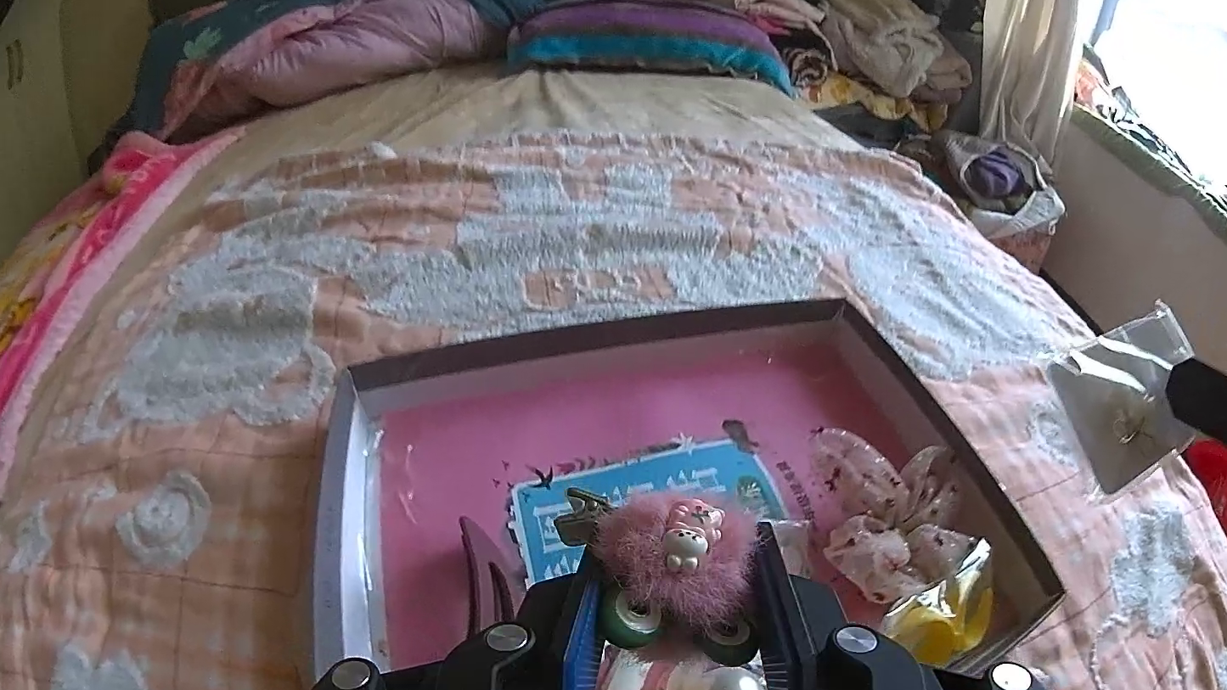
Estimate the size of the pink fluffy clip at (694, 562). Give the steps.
Real size ≈ 3.1 cm
Endpoints: (596, 541), (748, 574)
Size in pixels = √((748 − 596)² + (574 − 541)²) = 156 px
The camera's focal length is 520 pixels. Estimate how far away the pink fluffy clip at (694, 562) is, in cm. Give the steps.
Distance = focal length × real size / size in pixels = 520 × 3.1 / 156 = 10.3 cm
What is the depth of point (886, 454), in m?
0.280
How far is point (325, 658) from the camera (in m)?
0.139
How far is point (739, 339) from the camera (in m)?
0.308
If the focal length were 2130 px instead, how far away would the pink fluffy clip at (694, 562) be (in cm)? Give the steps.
Distance = focal length × real size / size in pixels = 2130 × 3.1 / 156 = 42.3 cm
